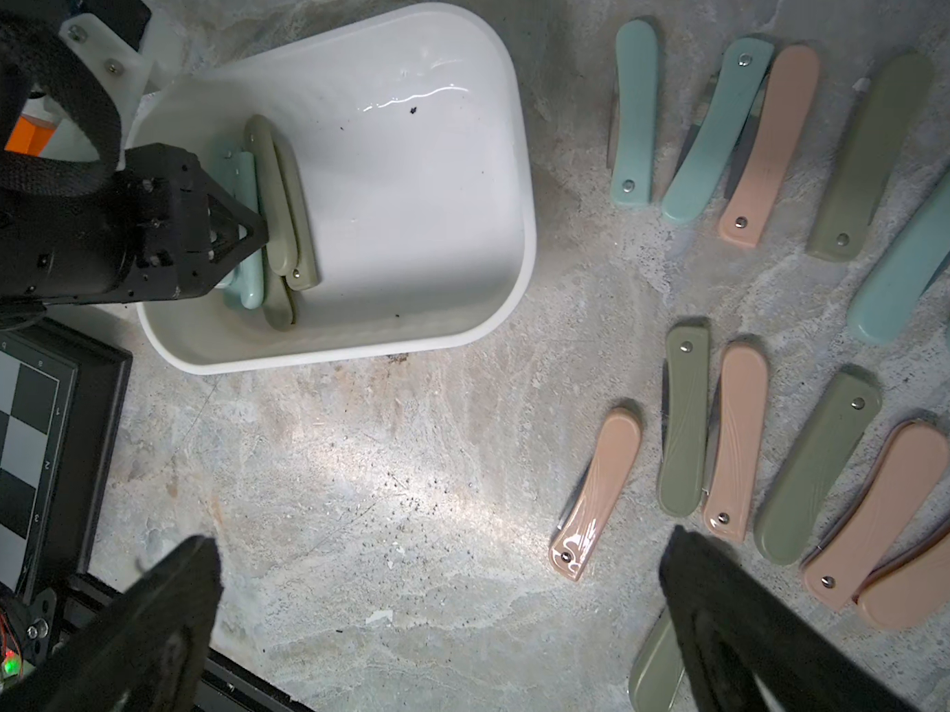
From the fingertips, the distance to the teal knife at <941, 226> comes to 290 mm.
